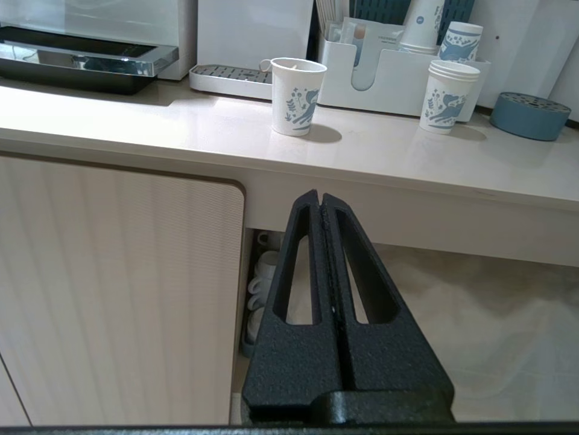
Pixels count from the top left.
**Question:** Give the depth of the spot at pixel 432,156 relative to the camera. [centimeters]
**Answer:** 54.6 centimeters

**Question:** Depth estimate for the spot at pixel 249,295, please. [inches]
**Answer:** 32.8 inches

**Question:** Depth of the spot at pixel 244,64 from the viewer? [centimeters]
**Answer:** 71.2 centimeters

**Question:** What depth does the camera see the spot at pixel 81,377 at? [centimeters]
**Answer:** 70.0 centimeters

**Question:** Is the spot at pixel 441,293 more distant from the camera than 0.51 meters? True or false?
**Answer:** true

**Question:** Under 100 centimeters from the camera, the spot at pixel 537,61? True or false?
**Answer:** true

